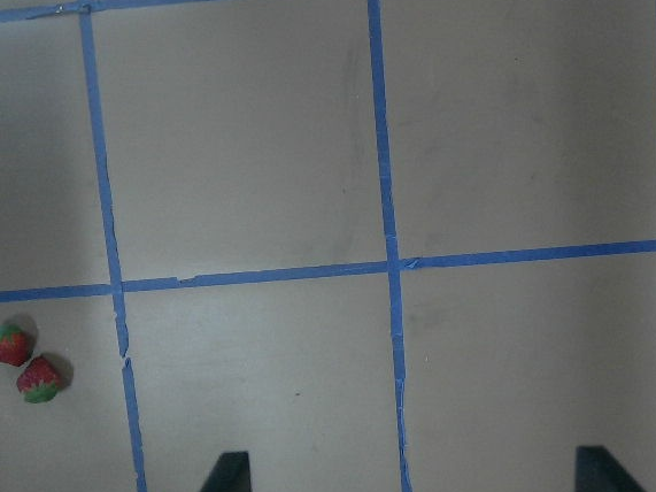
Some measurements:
How far away does the strawberry seen at [39, 383] sit from the point where this was shot? Roughly is fine. It's roughly 18 inches from the lens.
how much left or right till im lined up with the strawberry seen at [39, 383]
Roughly is fine. For the strawberry seen at [39, 383]: 12 inches left.
